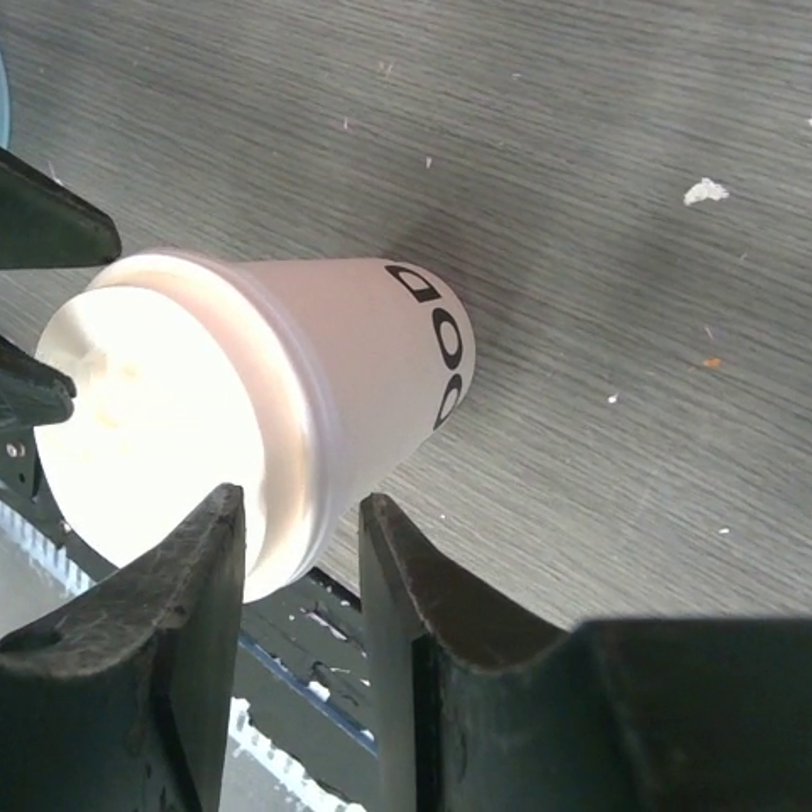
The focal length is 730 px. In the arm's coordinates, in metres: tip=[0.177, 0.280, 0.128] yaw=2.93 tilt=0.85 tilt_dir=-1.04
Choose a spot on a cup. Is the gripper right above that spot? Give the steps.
Cup: pixel (271, 376)
Spot straight below the gripper: (319, 493)
Gap right in the picture ~ -0.011 m
Gap up in the picture ~ 0.024 m
Picture right, in the arm's axes = (cos(yaw), sin(yaw)) = (cos(2.93), sin(2.93)) = (-0.978, 0.210)
Picture up, in the arm's axes = (-sin(yaw), cos(yaw)) = (-0.210, -0.978)
Move = gap right * picture right + gap up * picture up = -0.011 * (-0.978, 0.210) + 0.024 * (-0.210, -0.978) = (0.006, -0.026) m
New position = tip + move = (0.177, 0.280) + (0.006, -0.026) = (0.183, 0.254) m
Length of the move = sqrt(0.006**2 + (-0.026)**2) = 0.027 m
Lined up (within 0.02 m)? 0.027 >= 0.02, so no
